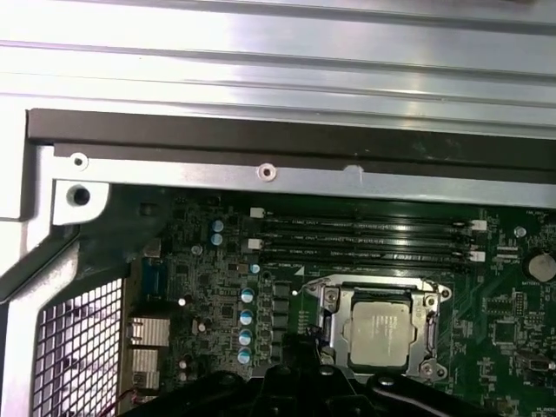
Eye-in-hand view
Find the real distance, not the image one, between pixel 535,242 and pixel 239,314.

22.0 cm

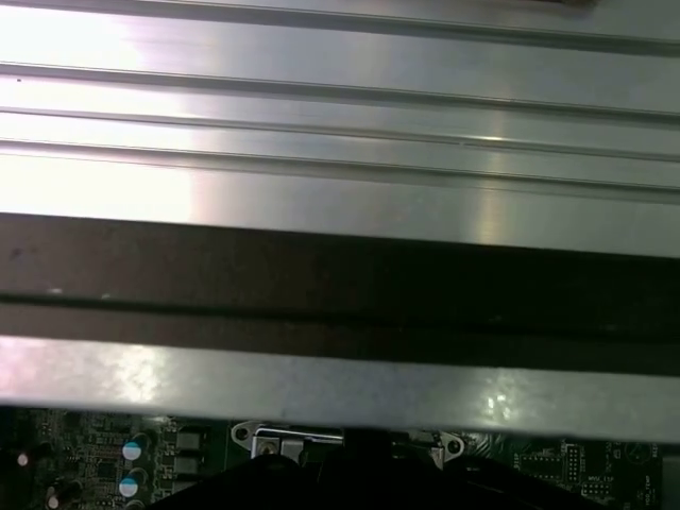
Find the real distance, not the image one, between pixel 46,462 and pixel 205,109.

18.1 cm

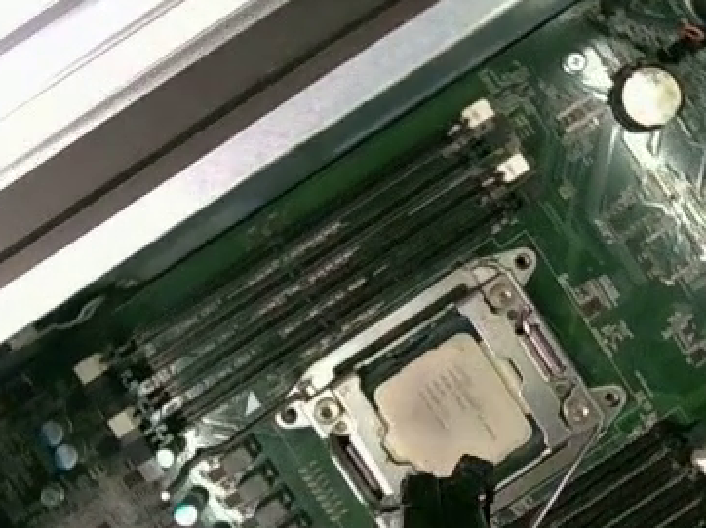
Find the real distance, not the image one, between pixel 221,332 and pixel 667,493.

16.1 cm

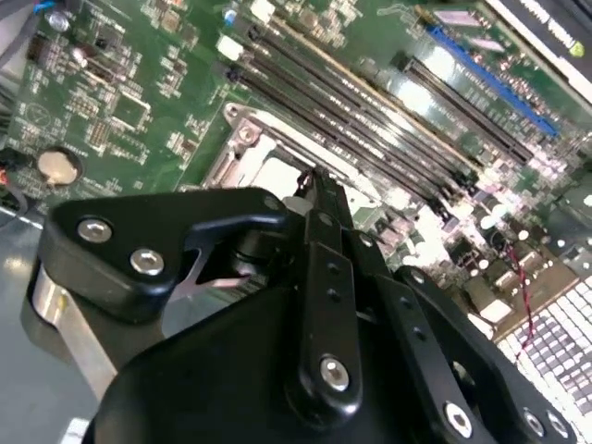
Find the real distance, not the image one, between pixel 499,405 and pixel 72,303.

9.5 cm

